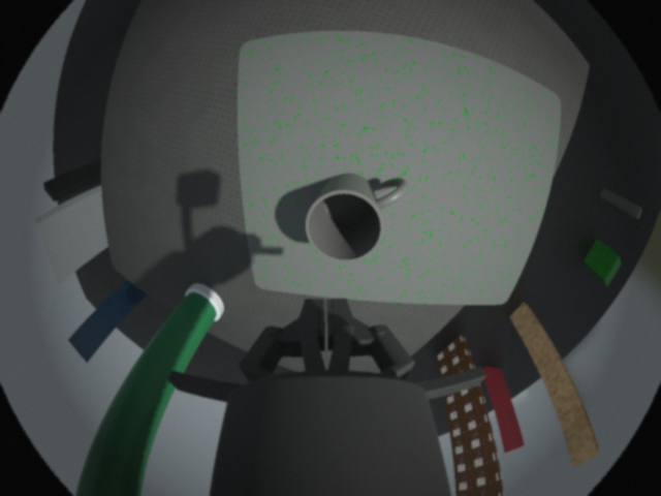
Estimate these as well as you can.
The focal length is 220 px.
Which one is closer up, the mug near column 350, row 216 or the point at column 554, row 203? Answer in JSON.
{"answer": "mug near column 350, row 216"}
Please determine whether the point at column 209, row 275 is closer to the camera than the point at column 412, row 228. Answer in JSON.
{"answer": false}
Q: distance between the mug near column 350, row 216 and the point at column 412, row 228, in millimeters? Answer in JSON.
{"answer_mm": 88}
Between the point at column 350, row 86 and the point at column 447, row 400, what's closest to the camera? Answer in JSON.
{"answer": "point at column 350, row 86"}
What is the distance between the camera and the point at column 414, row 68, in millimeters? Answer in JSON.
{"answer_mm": 191}
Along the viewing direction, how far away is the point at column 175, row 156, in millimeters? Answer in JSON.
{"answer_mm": 274}
